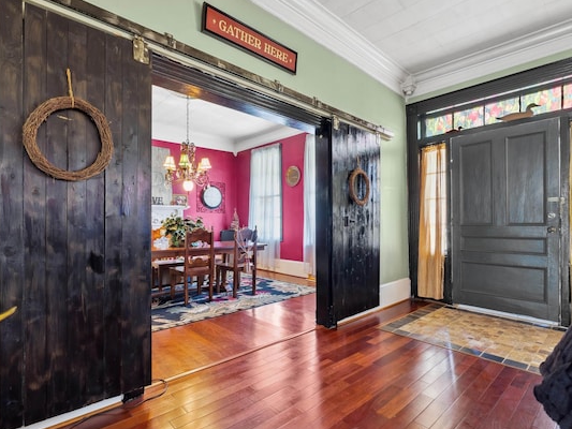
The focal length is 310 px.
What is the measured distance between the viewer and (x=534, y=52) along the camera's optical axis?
3394 mm

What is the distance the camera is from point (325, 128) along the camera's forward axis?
321 centimetres

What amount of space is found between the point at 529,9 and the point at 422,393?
348cm

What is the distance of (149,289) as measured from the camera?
187 centimetres

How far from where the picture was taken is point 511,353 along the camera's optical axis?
8.40ft

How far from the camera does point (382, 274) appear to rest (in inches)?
155

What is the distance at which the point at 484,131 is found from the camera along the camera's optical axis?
12.2ft

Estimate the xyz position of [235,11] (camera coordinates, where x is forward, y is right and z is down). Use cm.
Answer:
(237, -39, -156)

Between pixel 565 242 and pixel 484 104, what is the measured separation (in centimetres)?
179

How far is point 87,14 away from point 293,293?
155 inches

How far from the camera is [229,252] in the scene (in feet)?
14.7

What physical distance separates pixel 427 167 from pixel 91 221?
3998 millimetres

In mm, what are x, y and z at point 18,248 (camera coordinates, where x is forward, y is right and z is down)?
(1461, -1291, 164)

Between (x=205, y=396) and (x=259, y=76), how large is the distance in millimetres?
2338

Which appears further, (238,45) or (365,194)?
(365,194)

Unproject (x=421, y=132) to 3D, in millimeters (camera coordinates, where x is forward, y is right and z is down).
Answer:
(4341, 1882, -1143)

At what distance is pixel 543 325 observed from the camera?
3.28 m

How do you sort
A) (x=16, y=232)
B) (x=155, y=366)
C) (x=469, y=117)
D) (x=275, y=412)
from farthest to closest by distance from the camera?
(x=469, y=117) → (x=155, y=366) → (x=275, y=412) → (x=16, y=232)

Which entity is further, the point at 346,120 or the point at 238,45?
the point at 346,120

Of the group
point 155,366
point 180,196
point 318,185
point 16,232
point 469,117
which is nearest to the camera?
point 16,232

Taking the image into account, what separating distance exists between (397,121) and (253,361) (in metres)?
3.56

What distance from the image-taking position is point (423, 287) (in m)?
4.21

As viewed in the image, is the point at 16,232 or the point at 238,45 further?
the point at 238,45
